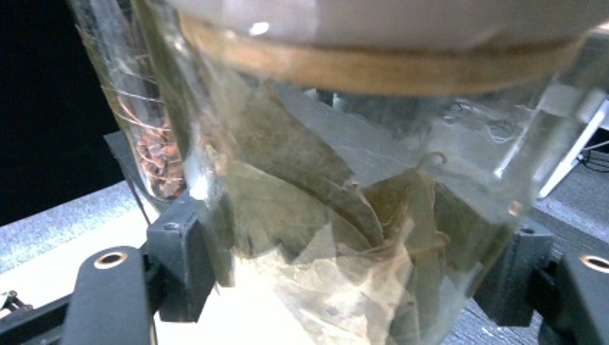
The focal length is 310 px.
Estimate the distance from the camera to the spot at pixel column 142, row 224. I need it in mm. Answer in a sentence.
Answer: It's roughly 485 millimetres from the lens.
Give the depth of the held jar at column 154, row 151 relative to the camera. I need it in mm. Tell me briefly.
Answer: Roughly 200 millimetres.
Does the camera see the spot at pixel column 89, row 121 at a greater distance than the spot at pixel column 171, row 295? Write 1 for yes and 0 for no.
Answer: 1
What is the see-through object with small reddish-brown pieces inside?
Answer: It is a clear container, which looks like another jar.
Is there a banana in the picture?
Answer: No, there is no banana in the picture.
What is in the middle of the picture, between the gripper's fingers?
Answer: It is a clear jar with dried leaves inside.
